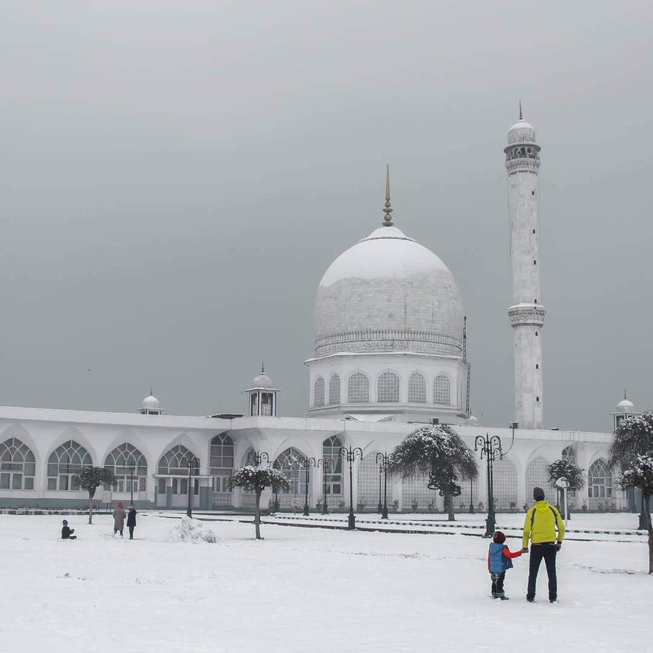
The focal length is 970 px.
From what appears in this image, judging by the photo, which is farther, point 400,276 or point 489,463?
point 400,276

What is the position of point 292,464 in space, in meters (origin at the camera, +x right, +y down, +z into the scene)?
(-2.24, 8.98, 63.12)

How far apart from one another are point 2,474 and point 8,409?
3.99 metres

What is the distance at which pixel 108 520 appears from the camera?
1785 inches

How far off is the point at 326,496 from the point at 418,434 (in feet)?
34.0

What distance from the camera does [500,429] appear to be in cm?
6725

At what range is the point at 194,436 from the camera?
6412 centimetres

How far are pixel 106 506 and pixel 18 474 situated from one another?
5.60 m

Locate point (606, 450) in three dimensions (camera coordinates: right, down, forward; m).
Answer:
(20.99, 9.31, 72.75)

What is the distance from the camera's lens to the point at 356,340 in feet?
230

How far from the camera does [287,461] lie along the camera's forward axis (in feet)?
207

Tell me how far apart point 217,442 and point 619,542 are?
122 feet

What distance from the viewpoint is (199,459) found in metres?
64.2

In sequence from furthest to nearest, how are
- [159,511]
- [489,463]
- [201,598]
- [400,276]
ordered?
[400,276] → [159,511] → [489,463] → [201,598]

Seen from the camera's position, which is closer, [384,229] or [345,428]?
[345,428]

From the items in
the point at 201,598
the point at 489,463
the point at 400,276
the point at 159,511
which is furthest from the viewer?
the point at 400,276

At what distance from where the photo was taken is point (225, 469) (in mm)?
65188

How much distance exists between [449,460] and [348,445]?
1167 cm

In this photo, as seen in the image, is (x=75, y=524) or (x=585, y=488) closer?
(x=75, y=524)

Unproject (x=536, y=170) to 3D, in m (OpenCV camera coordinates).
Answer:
(15.42, -11.43, 71.38)

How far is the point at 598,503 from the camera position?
236ft

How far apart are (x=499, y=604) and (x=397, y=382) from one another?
177ft

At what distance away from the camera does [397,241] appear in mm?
73938
